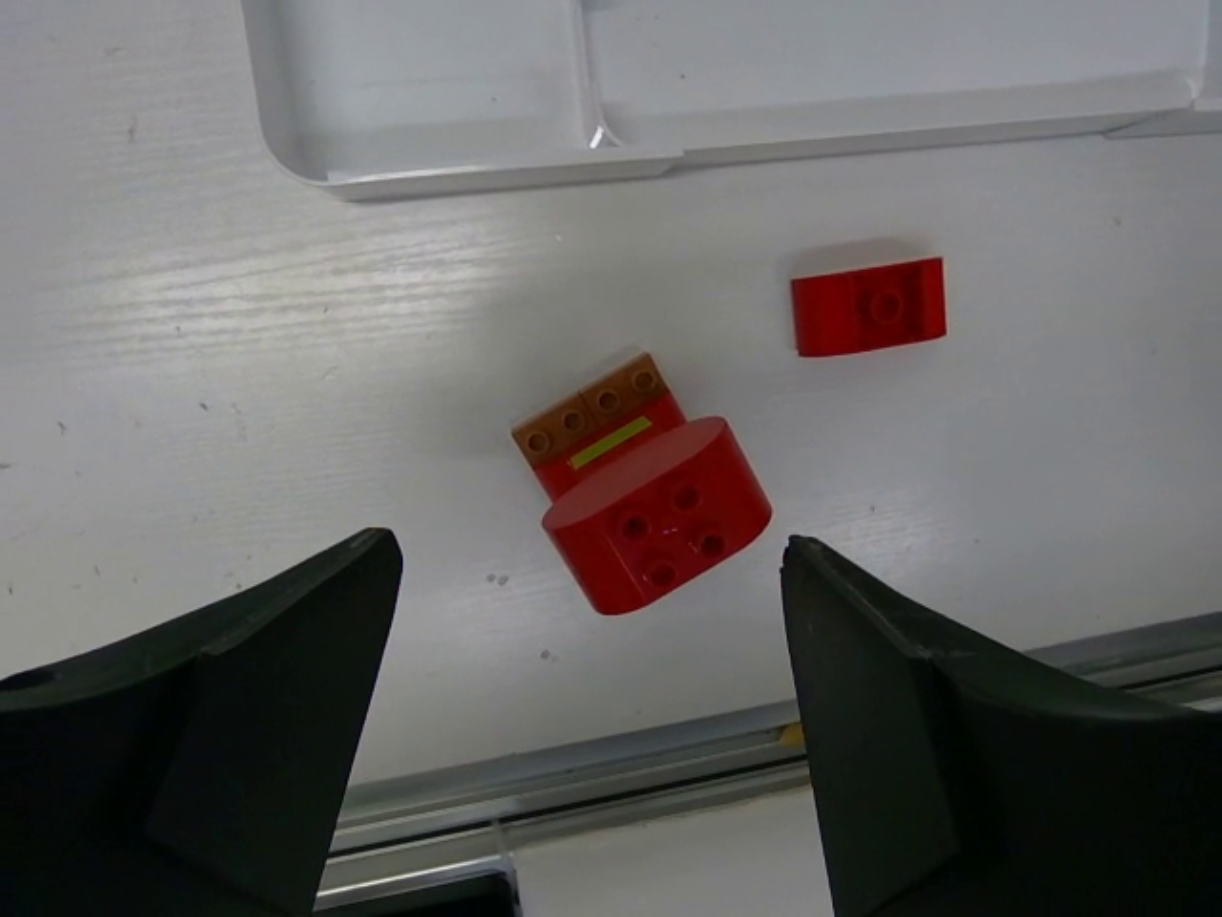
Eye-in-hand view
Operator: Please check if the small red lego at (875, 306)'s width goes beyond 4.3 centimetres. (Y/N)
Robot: N.
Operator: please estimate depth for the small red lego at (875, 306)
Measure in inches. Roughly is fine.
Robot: 12 inches.
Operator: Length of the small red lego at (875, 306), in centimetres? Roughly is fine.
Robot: 6 centimetres.
